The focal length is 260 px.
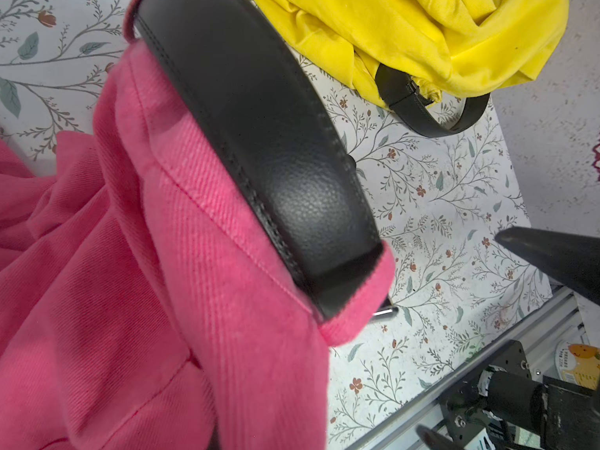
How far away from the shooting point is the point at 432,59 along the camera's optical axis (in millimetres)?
364

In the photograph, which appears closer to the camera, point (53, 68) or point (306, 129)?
point (306, 129)

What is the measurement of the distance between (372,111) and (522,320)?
446 mm

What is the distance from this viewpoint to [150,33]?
83mm

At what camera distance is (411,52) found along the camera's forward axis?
357 mm

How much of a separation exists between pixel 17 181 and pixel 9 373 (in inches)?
5.32

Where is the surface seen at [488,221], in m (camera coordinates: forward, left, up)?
(0.527, -0.326, 0.006)

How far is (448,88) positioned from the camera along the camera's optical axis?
40.5 centimetres

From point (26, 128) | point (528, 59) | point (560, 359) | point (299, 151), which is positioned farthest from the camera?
point (560, 359)

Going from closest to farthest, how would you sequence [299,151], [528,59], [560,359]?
[299,151]
[528,59]
[560,359]

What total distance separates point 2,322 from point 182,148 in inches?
6.25

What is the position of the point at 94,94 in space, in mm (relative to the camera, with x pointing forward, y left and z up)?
(243, 213, 127)

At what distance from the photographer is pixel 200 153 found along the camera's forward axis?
73mm

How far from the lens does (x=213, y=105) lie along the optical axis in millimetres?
75

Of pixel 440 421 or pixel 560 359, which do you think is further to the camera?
pixel 560 359

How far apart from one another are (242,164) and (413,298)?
41.1 cm

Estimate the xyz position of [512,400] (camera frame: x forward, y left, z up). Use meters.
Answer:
(0.413, -0.283, -0.224)

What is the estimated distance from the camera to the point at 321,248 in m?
0.08

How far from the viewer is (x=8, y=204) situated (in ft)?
0.54

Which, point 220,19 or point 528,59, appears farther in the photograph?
point 528,59

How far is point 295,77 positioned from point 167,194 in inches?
1.92

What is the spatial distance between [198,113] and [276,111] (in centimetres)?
2.3

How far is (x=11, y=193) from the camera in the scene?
0.17 metres
